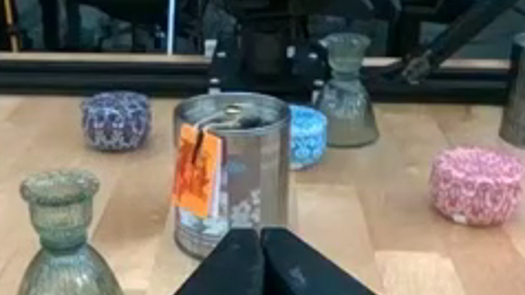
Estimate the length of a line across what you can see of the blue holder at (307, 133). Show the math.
Actual size ≈ 5.1 cm
Edges: (307, 106), (307, 166)
Apparent size = 166 − 106 = 60 px
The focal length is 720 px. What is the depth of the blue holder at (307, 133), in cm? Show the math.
Distance from the camera = focal length × actual size ÷ apparent size = 720 × 5.1 ÷ 60 = 61.2 cm
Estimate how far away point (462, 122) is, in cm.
70.8
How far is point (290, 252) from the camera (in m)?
0.095
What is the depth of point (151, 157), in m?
0.628
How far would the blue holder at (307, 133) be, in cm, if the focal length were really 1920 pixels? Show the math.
Distance from the camera = focal length × actual size ÷ apparent size = 1920 × 5.1 ÷ 60 = 163.2 cm
